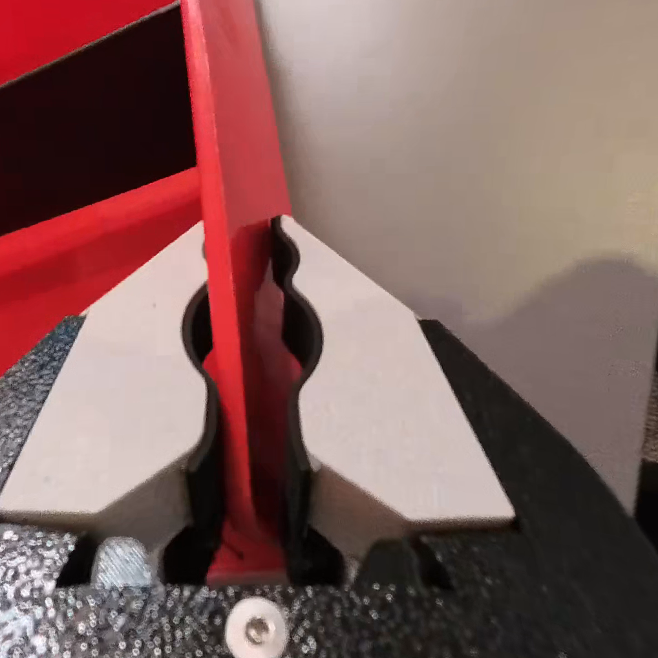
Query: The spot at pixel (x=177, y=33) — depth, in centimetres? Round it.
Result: 14 cm.
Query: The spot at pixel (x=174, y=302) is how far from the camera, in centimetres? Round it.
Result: 10 cm.
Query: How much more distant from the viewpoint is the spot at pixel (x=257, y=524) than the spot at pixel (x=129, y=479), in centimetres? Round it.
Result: 3 cm.
